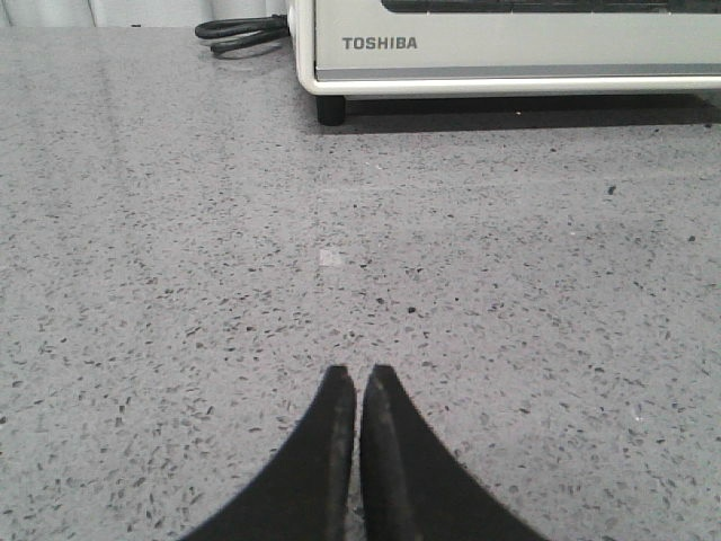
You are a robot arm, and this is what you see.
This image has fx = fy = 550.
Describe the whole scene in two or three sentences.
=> A speckled grey countertop fills most of the view, with the lower part of a white Toshiba appliance, likely a toaster oven, standing at the back. A bundled black cord lies beside it, and a few dark crumbs or specks are scattered on the counter. The dark tips of a gripper reach in from the bottom edge.
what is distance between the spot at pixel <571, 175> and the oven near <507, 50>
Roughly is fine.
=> Looks like 81 millimetres.
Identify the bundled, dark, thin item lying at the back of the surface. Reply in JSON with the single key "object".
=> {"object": "power cord"}
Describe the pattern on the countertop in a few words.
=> Grey with fine dark speckles
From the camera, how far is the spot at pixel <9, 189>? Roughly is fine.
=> Roughly 270 millimetres.
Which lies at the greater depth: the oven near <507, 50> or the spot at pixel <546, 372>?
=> Probably the oven near <507, 50>.
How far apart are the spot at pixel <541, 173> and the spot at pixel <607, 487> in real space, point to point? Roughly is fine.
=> Just about 177 millimetres.
